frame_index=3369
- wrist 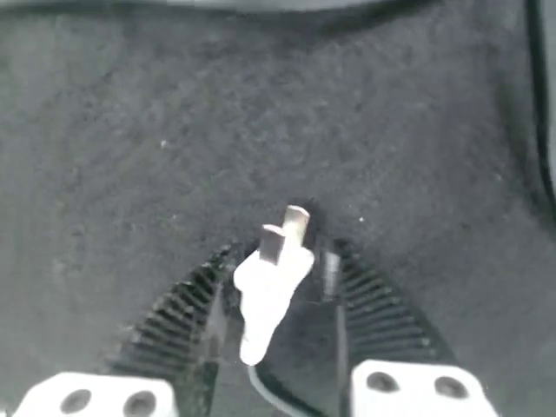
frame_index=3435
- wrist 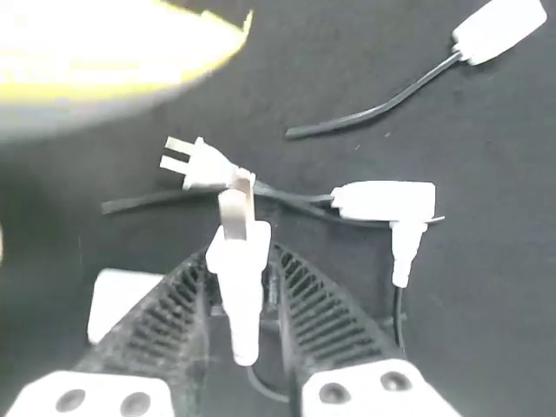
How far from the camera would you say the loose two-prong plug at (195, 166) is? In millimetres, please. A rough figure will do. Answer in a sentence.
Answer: The loose two-prong plug at (195, 166) sits about 214 millimetres away.
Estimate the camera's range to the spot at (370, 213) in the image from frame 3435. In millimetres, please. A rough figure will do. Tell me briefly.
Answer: Approximately 225 millimetres.
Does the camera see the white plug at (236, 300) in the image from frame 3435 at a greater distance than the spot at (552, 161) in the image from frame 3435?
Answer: No.
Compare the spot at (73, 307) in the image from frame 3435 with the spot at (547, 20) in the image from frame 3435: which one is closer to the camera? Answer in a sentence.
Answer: The spot at (73, 307) in the image from frame 3435 is nearer.
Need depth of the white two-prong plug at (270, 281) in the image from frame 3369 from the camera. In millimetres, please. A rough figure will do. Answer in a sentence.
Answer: The white two-prong plug at (270, 281) in the image from frame 3369 sits about 113 millimetres away.
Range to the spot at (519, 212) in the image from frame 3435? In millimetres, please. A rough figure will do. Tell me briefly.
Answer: Roughly 272 millimetres.
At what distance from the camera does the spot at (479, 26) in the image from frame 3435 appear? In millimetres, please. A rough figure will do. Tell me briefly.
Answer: 246 millimetres.
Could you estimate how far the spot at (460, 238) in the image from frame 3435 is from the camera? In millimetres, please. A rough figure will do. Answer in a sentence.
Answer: I'd estimate 262 millimetres.
